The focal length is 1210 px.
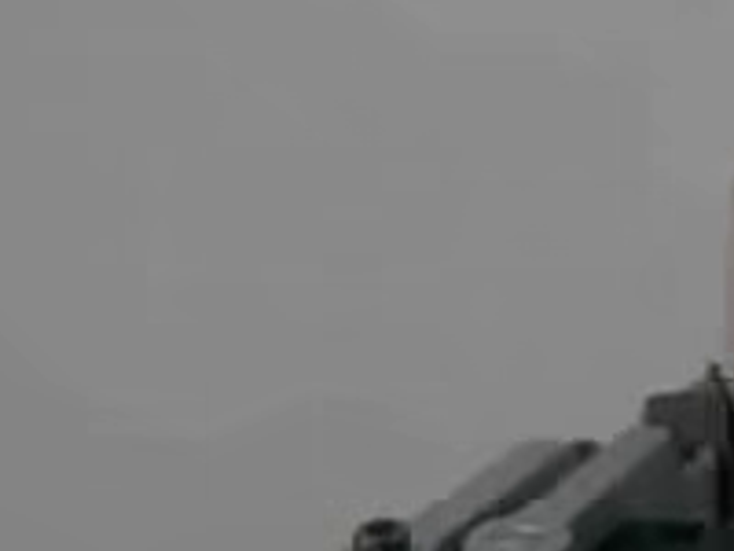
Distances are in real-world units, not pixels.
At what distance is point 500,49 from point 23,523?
0.948ft

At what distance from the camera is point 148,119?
20.59 inches

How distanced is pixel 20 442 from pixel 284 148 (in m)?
0.170

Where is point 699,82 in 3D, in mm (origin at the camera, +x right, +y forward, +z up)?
(140, 500, 81)

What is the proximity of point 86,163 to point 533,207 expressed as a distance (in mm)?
182

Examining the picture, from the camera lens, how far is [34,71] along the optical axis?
20.49 inches

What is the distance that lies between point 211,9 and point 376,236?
0.115 meters

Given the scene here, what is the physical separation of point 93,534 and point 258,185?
6.81 inches

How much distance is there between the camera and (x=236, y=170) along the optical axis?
526 millimetres

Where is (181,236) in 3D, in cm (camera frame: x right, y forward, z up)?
(-7.3, 53.7, 1.7)

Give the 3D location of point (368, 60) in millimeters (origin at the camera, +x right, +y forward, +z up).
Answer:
(1, 508, 88)

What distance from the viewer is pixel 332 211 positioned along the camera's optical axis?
528 millimetres

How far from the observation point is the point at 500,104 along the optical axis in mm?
511

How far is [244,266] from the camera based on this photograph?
0.539m

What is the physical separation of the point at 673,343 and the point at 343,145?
16.9cm

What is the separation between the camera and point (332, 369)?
549 mm

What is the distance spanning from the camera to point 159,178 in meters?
0.530

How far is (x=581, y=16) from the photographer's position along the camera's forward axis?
497 mm
